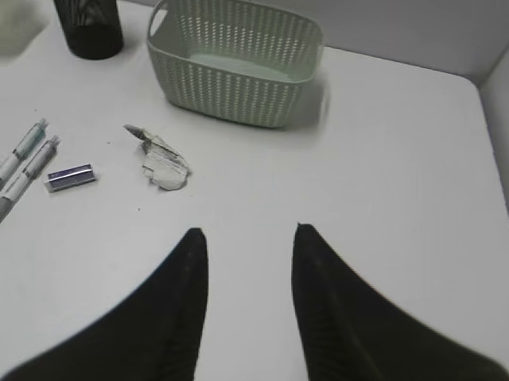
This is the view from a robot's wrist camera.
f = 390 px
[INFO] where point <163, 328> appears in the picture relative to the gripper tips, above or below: below
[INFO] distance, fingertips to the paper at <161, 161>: 13 in
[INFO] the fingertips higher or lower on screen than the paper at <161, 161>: lower
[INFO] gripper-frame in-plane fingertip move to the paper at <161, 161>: left: 4 in and down: 4 in
